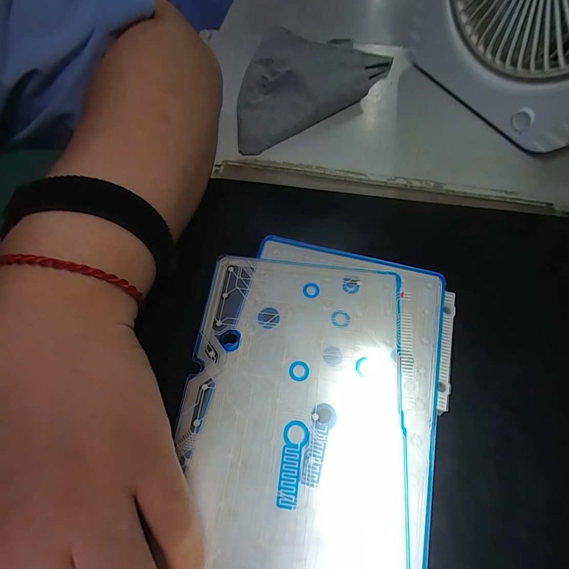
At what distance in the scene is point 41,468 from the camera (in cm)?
10.5

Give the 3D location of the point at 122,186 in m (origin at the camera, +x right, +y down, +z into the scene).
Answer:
(-0.081, -0.049, 0.163)

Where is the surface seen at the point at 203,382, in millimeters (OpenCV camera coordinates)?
(-41, 50, 167)

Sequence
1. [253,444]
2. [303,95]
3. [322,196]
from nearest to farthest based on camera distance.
[253,444] → [322,196] → [303,95]

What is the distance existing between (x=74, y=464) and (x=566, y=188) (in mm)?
369

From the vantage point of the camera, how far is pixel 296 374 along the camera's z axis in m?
0.168

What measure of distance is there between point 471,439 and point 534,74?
0.937 ft

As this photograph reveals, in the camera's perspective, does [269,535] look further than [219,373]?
No

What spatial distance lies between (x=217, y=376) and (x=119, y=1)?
0.237m

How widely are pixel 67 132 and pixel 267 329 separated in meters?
0.202

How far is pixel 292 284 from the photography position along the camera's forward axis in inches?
7.50

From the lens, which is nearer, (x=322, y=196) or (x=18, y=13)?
(x=18, y=13)

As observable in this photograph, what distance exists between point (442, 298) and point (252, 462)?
13.2 cm

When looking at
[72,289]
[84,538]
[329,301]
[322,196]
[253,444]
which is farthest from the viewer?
[322,196]

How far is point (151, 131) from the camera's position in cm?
18.5

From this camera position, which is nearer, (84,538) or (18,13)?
(84,538)

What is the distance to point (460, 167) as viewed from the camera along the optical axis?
290mm

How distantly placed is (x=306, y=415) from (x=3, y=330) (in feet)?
0.426

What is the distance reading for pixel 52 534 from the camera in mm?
100

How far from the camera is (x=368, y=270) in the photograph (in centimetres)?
19.4

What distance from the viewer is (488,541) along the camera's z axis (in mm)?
169

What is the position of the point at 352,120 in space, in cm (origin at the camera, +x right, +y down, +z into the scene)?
(6.7, -16.2, 32.1)

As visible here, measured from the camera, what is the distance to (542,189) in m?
0.267
